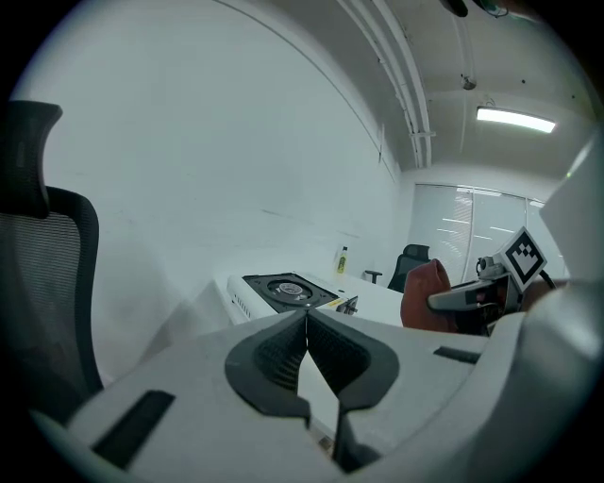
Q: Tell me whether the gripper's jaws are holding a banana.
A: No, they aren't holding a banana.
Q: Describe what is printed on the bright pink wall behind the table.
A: The wall is white, with nothing printed on it.
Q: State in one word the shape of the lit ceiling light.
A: Rectangular
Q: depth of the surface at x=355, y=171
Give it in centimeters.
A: Close to 110.7 centimetres.
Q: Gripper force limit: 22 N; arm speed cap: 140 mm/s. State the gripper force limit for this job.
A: 22 N
